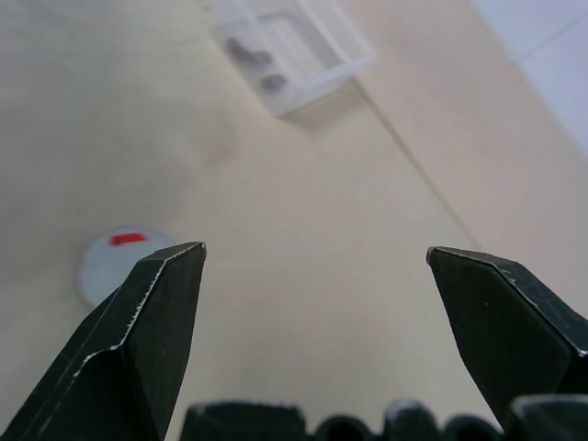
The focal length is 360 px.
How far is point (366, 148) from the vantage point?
1.078 feet

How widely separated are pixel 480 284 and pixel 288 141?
8.98 inches

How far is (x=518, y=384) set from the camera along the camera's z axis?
0.067m

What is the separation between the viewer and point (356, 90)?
346mm

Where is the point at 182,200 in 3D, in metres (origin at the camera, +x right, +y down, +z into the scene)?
(-0.067, -0.011, 0.230)

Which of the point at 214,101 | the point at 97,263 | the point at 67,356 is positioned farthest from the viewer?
the point at 214,101

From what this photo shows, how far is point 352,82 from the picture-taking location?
0.348m

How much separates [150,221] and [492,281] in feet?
0.621

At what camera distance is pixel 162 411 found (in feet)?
0.225

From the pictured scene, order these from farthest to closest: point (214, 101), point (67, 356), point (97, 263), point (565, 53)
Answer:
1. point (565, 53)
2. point (214, 101)
3. point (97, 263)
4. point (67, 356)

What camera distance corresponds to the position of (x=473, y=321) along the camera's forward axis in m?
0.081

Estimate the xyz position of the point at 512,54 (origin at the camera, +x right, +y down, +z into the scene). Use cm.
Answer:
(35.4, -25.8, 56.7)

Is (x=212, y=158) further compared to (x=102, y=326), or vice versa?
(x=212, y=158)

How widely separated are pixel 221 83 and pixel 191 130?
0.172ft

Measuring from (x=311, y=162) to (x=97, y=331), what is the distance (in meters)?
0.247

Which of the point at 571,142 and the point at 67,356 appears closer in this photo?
the point at 67,356

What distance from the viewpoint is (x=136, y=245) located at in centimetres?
20.7

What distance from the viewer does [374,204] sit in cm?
30.8

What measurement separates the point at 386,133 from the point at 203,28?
0.186m

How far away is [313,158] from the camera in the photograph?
29.6 cm

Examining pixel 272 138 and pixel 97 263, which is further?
pixel 272 138

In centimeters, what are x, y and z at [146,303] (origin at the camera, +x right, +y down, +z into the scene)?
(-2.6, 1.5, 6.5)

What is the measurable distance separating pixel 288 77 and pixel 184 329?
10.41 inches
